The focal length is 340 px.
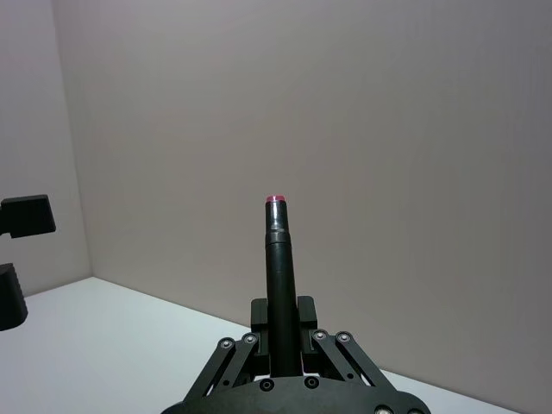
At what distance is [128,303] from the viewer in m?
0.635

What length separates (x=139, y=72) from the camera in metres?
0.579

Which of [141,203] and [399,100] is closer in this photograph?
[399,100]

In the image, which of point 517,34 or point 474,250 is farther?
point 474,250

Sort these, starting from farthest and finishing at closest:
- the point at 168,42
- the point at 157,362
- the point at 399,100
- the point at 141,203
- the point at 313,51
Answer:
the point at 141,203
the point at 168,42
the point at 157,362
the point at 313,51
the point at 399,100

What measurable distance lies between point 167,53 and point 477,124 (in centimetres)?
44.8

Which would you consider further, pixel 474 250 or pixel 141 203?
pixel 141 203

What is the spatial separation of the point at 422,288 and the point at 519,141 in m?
0.174

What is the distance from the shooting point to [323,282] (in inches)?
17.57

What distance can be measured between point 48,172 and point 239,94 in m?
0.503

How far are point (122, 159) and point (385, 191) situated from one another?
1.688 feet

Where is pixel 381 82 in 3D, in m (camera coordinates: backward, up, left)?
(-0.356, 0.132, -0.113)

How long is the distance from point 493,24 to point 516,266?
0.218m

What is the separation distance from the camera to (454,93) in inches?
12.58

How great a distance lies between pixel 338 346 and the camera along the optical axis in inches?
5.31

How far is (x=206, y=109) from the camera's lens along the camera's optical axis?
50.8 cm

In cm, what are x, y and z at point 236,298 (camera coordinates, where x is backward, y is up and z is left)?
(-54.5, -14.7, 6.1)

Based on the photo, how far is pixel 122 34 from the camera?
585mm

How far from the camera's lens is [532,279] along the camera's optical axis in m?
0.310

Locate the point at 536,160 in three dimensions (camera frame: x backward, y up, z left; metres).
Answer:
(-0.292, 0.040, -0.228)

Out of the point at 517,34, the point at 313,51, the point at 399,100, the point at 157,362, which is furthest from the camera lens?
the point at 157,362

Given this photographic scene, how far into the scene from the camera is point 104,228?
2.470ft

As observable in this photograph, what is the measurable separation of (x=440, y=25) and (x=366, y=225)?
0.702 feet
